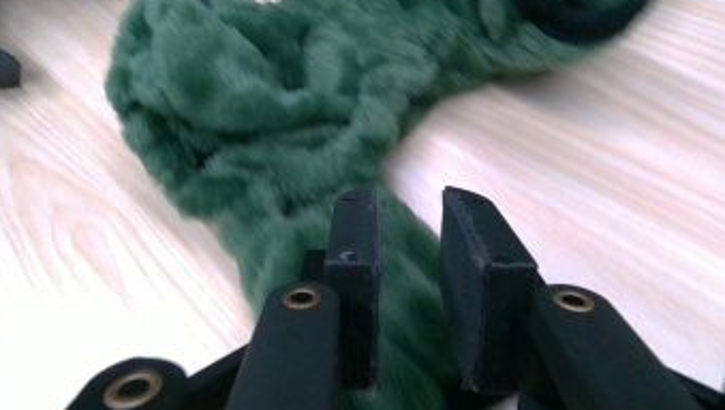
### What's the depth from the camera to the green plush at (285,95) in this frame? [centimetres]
16 cm

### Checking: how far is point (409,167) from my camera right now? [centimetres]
18 cm

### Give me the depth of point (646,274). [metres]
0.15 m

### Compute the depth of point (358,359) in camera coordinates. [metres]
0.08 m

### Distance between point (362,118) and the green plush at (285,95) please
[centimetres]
3 cm

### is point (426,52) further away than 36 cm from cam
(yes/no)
no

